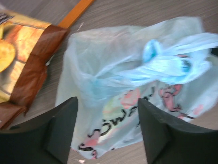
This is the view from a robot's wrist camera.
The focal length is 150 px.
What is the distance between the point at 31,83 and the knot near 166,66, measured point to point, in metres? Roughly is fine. 0.23 m
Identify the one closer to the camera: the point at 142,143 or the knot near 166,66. the knot near 166,66
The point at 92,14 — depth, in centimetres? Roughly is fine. 35 cm
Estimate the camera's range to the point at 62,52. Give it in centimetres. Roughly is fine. 33 cm
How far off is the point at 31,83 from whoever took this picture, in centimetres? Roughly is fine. 27 cm
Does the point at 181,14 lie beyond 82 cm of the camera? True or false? false
